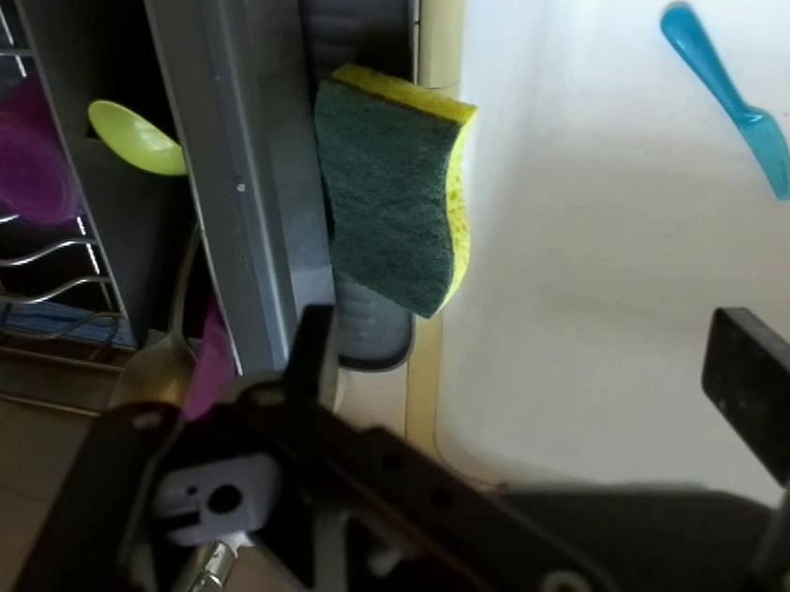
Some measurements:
Could you tell me whether the sponge would fit into a gap 0.2 metres wide? (yes/no) Yes.
Which is nearer in depth, the blue plastic knife or the purple cup? purple cup
what is distance of the sponge to the camera
Report lengths in m. Leave out the unit. 0.319
